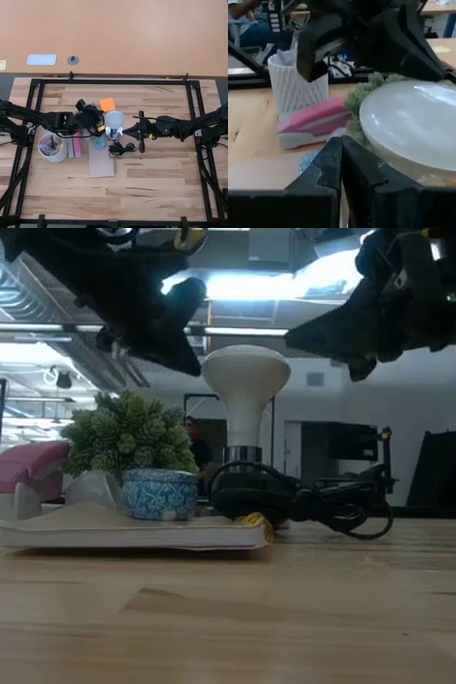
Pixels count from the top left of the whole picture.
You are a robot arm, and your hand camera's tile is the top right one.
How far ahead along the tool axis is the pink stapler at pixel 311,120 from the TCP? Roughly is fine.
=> 9 inches.
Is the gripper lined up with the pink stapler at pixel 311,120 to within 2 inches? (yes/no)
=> No.
